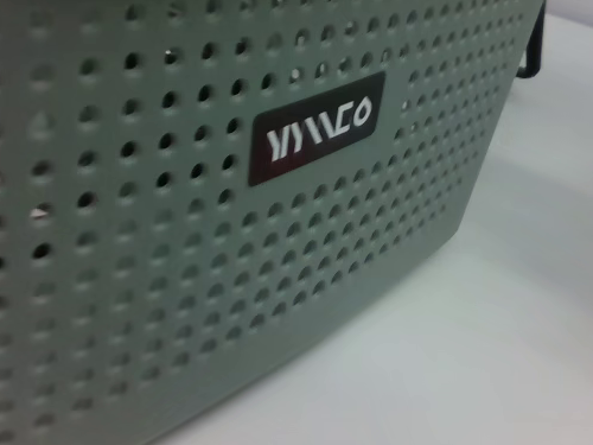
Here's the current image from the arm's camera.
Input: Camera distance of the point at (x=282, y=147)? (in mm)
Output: 200 millimeters
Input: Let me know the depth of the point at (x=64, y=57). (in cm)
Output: 13.9 centimeters
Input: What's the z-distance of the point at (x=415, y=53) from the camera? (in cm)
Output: 23.4 centimeters
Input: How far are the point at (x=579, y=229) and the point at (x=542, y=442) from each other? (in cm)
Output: 17.9 centimeters
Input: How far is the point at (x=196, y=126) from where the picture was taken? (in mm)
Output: 173 millimeters
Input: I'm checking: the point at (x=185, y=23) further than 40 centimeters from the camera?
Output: no
